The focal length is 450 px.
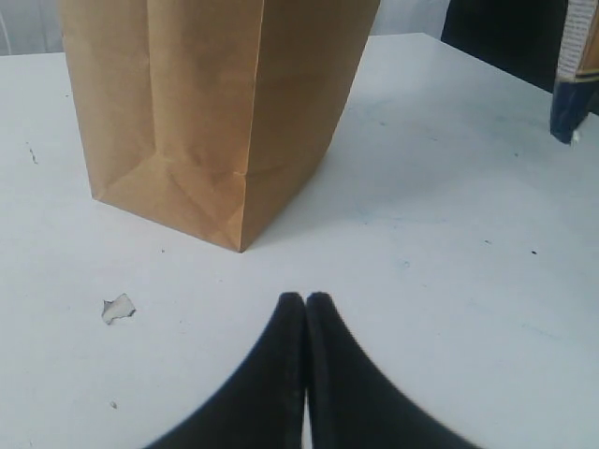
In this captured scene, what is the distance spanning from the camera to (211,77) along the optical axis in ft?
0.728

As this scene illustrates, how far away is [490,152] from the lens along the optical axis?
0.435 metres

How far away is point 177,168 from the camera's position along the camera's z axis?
0.871 ft

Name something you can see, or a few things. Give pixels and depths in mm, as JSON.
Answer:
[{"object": "scrap", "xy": [118, 307], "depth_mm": 245}, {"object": "bag", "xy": [207, 103], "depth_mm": 232}]

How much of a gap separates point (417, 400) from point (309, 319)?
0.145 metres

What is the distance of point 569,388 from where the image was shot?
22.8cm

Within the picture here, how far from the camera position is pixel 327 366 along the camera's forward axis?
0.081m

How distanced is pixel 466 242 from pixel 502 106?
0.292 m

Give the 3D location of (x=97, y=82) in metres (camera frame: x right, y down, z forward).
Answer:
(-0.108, -0.068, 0.253)

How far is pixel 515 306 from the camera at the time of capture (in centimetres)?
27.6

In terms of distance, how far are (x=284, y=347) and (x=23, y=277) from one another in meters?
0.221

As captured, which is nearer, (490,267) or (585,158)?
(490,267)

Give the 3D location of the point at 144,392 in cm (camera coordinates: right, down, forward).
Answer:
(-6.8, 8.7, 20.9)

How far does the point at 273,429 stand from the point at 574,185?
1.397ft

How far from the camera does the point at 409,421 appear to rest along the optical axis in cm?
6.5

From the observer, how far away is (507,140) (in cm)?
46.1

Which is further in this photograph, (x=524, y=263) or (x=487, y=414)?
(x=524, y=263)

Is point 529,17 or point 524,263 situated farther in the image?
point 529,17
